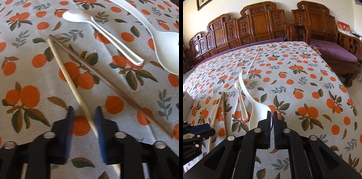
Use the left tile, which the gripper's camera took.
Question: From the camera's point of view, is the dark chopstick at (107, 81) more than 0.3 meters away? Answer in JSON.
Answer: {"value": false}

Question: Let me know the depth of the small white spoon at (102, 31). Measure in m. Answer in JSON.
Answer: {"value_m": 0.178}

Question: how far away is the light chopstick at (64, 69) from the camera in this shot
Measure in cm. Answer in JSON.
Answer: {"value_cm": 15.1}

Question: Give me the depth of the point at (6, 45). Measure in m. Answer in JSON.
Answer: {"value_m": 0.164}

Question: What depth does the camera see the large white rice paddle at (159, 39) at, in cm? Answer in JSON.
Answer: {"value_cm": 14.5}

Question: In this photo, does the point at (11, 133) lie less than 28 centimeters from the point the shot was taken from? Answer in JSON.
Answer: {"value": true}

